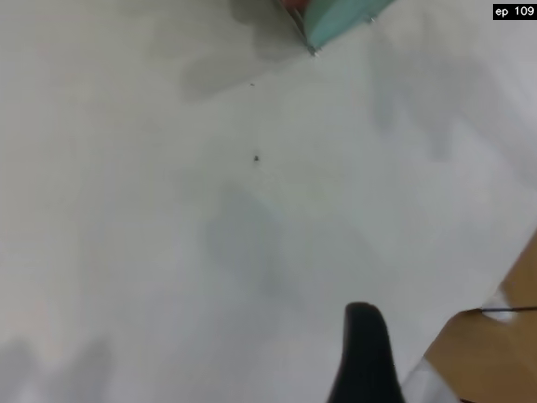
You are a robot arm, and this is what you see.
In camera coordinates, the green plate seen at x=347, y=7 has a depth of forty-eight centimetres.
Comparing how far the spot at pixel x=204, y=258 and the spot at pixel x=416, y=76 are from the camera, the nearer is the spot at pixel x=204, y=258.
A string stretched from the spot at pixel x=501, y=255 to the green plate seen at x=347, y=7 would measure thirty-one centimetres.
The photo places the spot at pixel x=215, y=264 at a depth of forty-five centimetres.
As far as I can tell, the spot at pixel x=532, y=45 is seventy-two centimetres from the camera.
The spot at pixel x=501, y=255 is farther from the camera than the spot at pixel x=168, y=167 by seventeen centimetres.
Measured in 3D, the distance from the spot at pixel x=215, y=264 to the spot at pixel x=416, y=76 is thirty-one centimetres.
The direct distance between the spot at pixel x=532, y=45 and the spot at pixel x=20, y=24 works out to fifty-nine centimetres.
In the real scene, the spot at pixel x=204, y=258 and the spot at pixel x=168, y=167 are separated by eight centimetres, point to point.
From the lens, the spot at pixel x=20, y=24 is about forty-two centimetres away.
